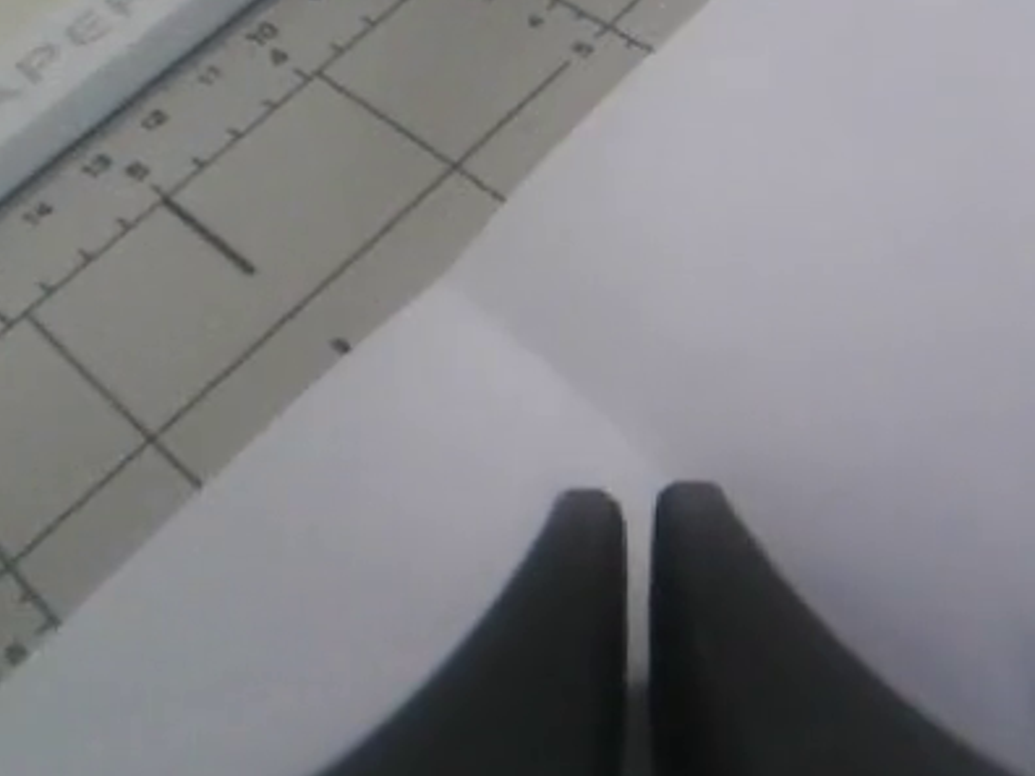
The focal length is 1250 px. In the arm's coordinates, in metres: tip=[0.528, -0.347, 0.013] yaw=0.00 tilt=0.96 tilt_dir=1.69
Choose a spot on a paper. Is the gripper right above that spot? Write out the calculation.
Paper: at (1028, 241)
Going straight down, the gripper lands at: (634, 619)
Gap right in the picture: about 0.046 m
Gap up in the picture: about 0.042 m
Picture right, in the arm's axes = (cos(yaw), sin(yaw)) = (cos(0.00), sin(0.00)) = (1.000, 0.000)
Picture up, in the arm's axes = (-sin(yaw), cos(yaw)) = (0.000, 1.000)
Move = gap right * picture right + gap up * picture up = 0.046 * (1.000, 0.000) + 0.042 * (0.000, 1.000) = (0.046, 0.042) m
New position = tip + move = (0.528, -0.347) + (0.046, 0.042) = (0.574, -0.305) m
Distance to move = sqrt(0.046^2 + 0.042^2) = 0.062 m
Lined up (within 0.02 m)? 0.062 >= 0.02, so no
